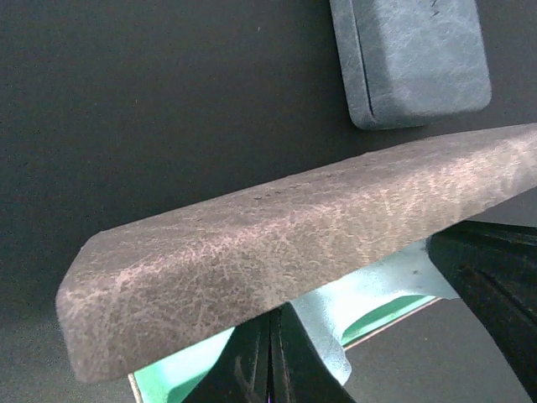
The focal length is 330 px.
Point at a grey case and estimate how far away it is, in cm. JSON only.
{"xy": [413, 58], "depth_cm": 14.6}
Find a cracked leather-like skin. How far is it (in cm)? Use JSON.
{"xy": [159, 283], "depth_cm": 5.5}
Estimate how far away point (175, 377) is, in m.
0.131
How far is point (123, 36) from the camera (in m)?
0.135
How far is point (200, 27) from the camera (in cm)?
14.7
